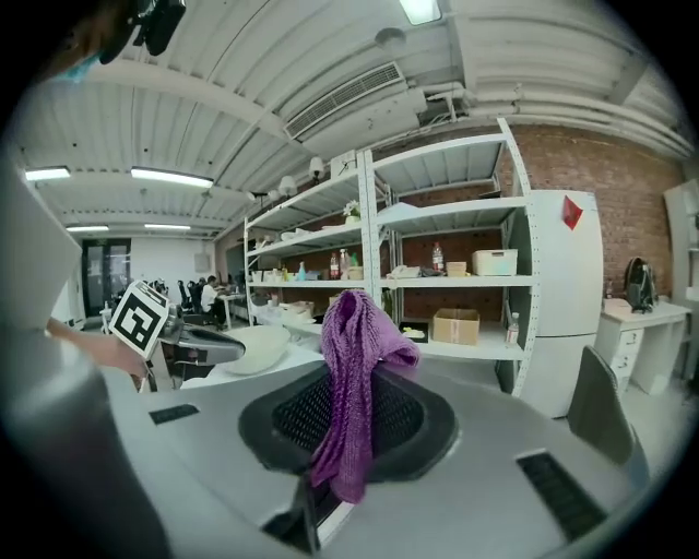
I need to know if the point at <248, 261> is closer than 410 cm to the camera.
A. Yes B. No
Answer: A
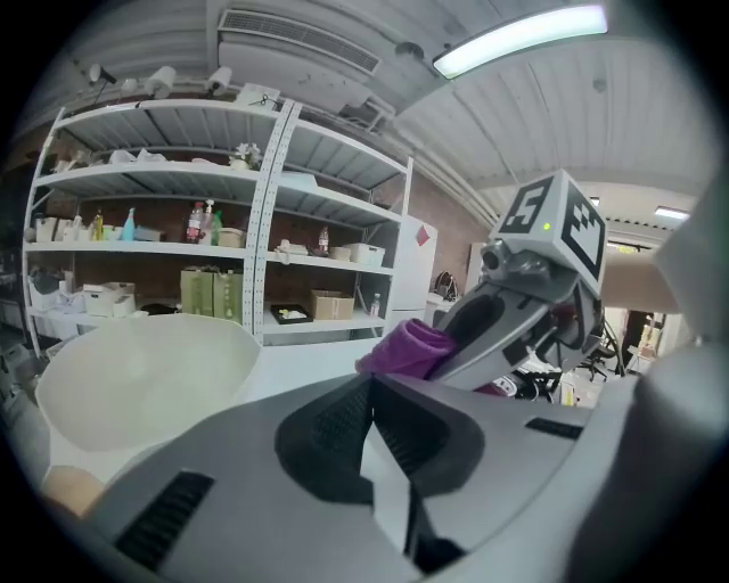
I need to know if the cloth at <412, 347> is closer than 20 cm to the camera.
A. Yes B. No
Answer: A
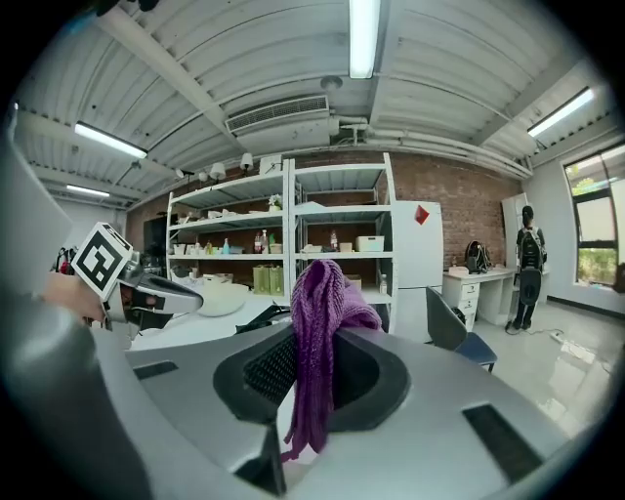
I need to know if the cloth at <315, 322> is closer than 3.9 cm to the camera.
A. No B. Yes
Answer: A
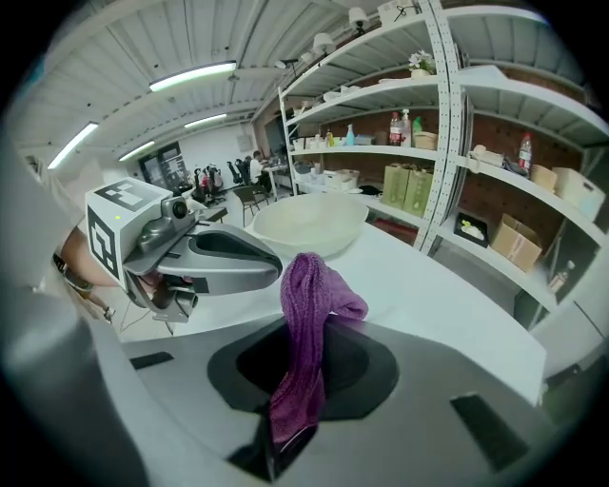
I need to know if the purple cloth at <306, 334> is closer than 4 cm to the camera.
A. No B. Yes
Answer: A
